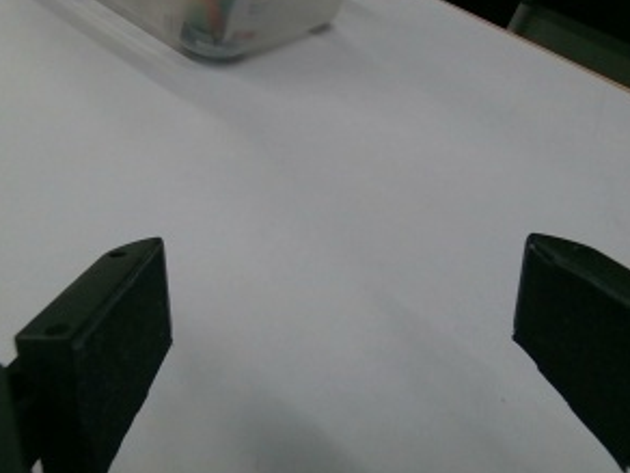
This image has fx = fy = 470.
Which one is closer up, the surface at (74, 359) or the surface at (352, 188)? Answer in a sentence. Answer: Out of the surface at (74, 359) and the surface at (352, 188), closest to the camera is the surface at (74, 359).
how far away is the surface at (257, 219) from the camera in this shot
(in inches) Answer in a sentence. Answer: Looking through the camera, the surface at (257, 219) is about 7.2 in away.
Who's farther from the camera here, the surface at (423, 117) or the surface at (167, 124)? Answer in a sentence. Answer: Between the surface at (423, 117) and the surface at (167, 124), the more distant from the lens is the surface at (423, 117).
